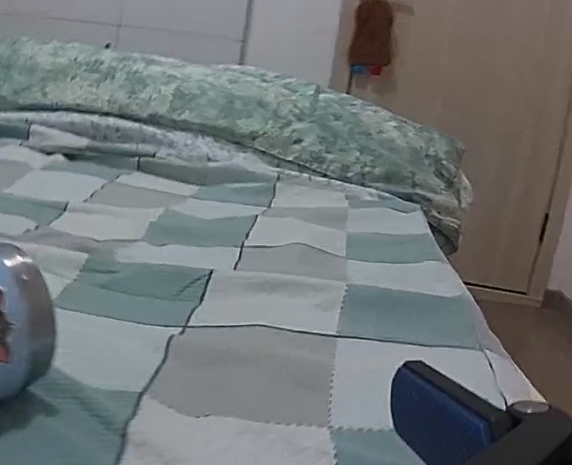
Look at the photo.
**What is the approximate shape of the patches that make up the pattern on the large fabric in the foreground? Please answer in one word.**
Rectangular

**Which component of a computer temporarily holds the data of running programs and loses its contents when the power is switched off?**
Random-access memory (RAM)

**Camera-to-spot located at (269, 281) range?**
Approx. 18.8 inches

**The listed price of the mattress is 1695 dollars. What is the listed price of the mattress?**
1695 dollars

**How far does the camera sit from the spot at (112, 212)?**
Approx. 26.1 inches

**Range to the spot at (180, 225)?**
Approx. 25.2 inches

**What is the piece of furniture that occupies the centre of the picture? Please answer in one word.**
Bed

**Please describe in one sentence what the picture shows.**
The picture shows a bed covered with a green, grey and white checked fabric, with a folded green patterned textile along its far side, a metallic rounded object at the left edge, a blue and black gripper finger at the lower right, and a pale wooden door or panel in the background.

